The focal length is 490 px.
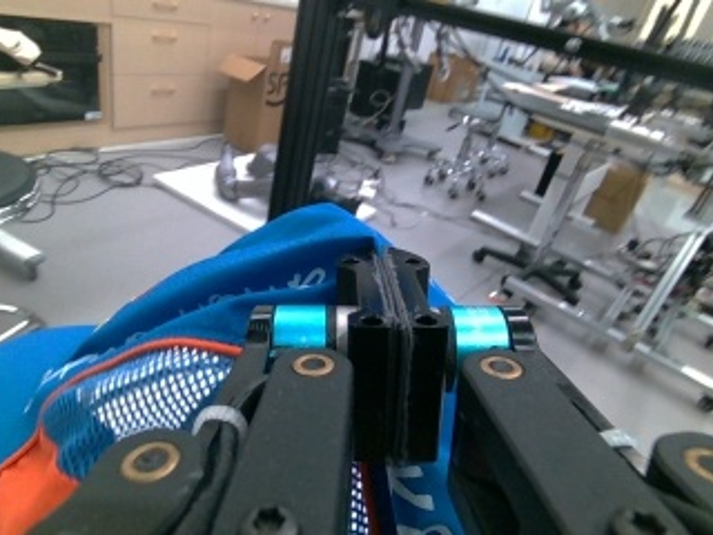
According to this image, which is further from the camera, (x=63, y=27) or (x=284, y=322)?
(x=63, y=27)

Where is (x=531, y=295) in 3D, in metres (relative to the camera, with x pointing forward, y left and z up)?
(1.973, -0.697, -0.111)

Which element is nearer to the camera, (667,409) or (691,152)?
(691,152)

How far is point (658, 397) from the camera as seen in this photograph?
169.6 centimetres

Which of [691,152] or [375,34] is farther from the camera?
[375,34]

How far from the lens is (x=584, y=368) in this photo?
173.5 cm

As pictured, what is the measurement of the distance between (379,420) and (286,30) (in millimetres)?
3374

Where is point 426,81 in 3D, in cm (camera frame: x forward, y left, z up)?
(379.6, -54.2, 145.1)

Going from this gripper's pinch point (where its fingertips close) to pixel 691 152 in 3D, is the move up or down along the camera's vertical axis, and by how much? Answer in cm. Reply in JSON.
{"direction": "up", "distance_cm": 33.7}

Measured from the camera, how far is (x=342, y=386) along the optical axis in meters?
0.068

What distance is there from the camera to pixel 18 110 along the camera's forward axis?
81.03 inches

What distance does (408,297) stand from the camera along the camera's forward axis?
0.094 m

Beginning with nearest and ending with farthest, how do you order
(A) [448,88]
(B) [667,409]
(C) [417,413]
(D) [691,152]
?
(C) [417,413] < (D) [691,152] < (B) [667,409] < (A) [448,88]

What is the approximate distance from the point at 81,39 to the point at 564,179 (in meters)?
2.356

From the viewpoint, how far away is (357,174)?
291.9 centimetres

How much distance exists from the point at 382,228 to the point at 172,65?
4.775 feet

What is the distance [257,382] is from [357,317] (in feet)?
0.070

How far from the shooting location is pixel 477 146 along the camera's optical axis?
3.650 m

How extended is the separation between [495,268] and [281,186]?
1.300 metres

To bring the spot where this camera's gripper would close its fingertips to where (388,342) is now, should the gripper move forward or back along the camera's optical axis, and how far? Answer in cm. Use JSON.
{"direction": "back", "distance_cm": 3.0}

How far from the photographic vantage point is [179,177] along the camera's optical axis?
230.2 cm

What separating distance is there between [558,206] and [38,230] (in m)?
2.090

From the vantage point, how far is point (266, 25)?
2.925 metres

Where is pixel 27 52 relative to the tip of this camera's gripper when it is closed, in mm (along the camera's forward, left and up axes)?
(1060, 836, 552)

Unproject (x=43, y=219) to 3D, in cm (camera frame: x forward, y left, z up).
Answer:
(175.9, 118.3, 18.1)

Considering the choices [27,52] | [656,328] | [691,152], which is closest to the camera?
[27,52]

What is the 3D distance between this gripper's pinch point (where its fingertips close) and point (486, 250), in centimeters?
223.9
